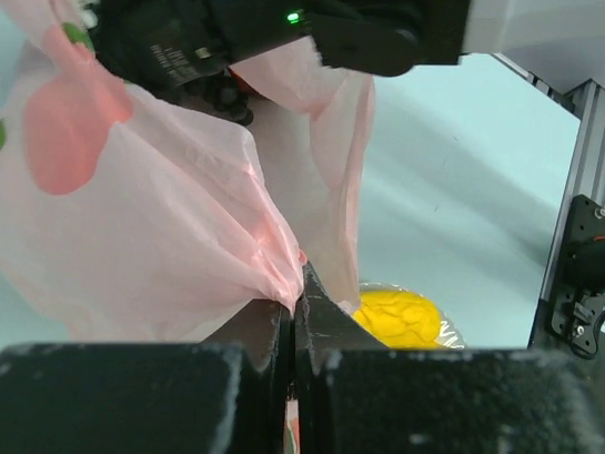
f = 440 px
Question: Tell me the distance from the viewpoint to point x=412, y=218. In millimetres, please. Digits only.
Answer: 489

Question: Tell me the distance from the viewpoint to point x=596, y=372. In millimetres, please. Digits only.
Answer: 507

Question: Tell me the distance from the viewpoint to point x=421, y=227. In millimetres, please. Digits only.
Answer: 490

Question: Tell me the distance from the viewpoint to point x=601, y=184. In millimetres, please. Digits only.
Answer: 606

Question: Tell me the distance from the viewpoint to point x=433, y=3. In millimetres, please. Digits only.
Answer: 188

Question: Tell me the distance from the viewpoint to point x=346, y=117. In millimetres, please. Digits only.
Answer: 360

